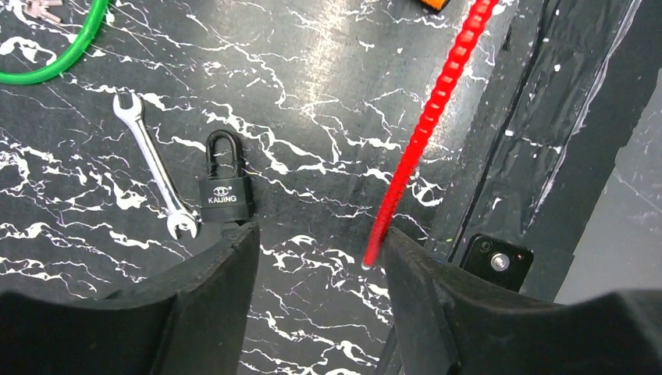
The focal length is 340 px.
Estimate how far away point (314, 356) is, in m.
0.426
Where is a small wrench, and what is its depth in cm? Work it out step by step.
Location: (183, 220)
Edges: (129, 108), (185, 229)
Apparent size = sqrt((185 - 129)**2 + (229 - 108)**2) = 133 px
Physical size ~ 15.3 cm
Depth = focal length * physical size / apparent size = 340 * 15.3 / 133 = 39.1 cm
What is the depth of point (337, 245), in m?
0.395
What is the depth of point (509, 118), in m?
0.356
